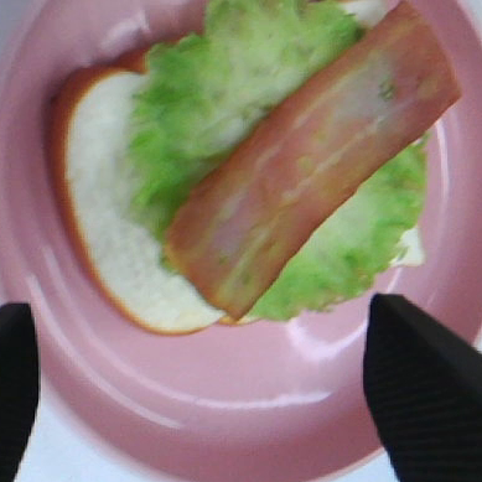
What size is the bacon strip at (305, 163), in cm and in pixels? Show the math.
True size ≈ 12.4 cm
Endpoints: (190, 280), (432, 35)
Size in the image = √((432 − 190)² + (280 − 35)²) = 344 px
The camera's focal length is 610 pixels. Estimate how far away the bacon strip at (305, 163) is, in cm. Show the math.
Distance = focal length × true size ÷ size in the image = 610 × 12.4 ÷ 344 = 22.0 cm
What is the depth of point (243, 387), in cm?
23.7
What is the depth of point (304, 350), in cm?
24.9
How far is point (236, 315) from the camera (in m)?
0.20
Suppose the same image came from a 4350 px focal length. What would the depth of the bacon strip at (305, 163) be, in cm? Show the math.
Distance = focal length × true size ÷ size in the image = 4350 × 12.4 ÷ 344 = 156.8 cm
